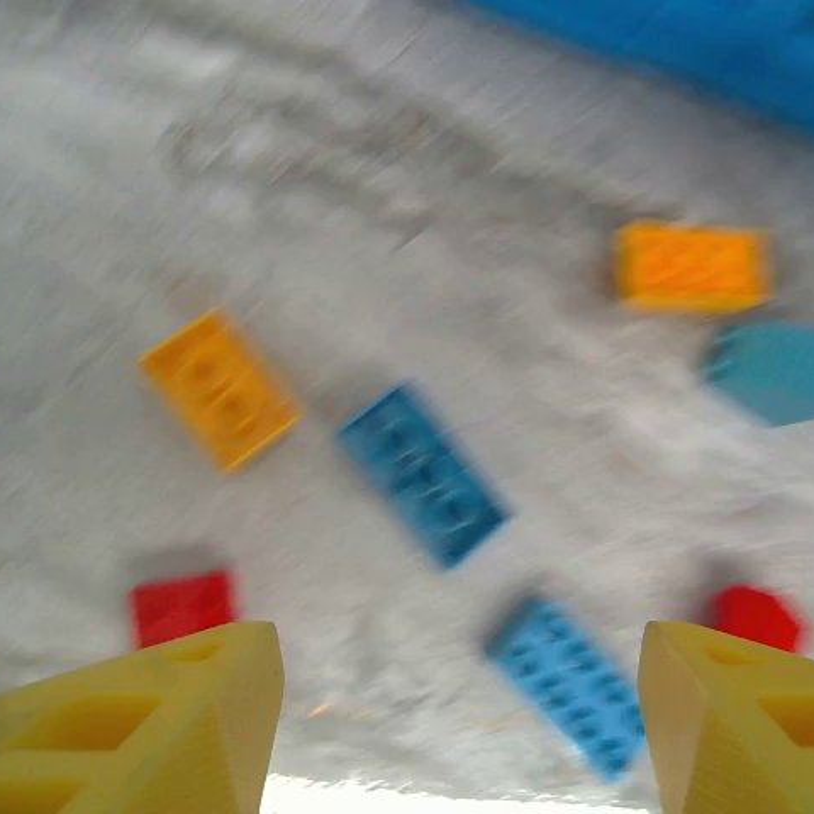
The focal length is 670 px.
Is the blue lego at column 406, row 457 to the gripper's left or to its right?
left
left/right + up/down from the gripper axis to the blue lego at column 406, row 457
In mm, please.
19 left and 46 down
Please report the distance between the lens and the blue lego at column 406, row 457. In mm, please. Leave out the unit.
237
